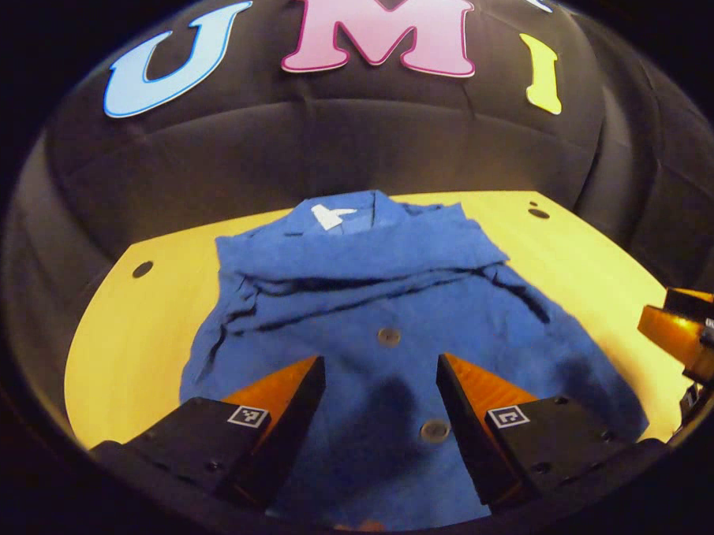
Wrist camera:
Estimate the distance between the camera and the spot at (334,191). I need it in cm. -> 51.1cm
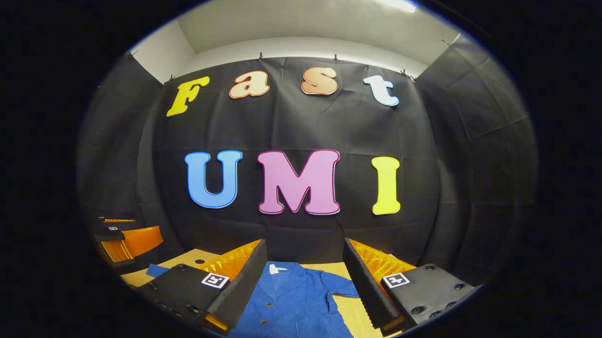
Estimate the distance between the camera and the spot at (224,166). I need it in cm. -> 63.9cm
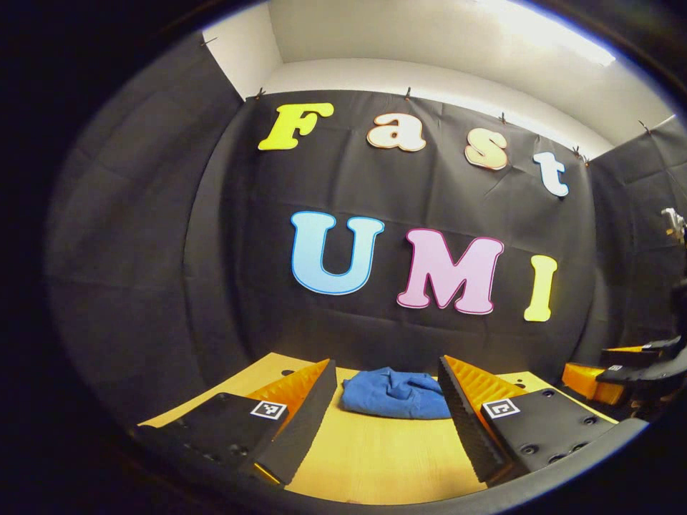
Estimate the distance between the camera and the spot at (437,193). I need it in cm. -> 74.2cm
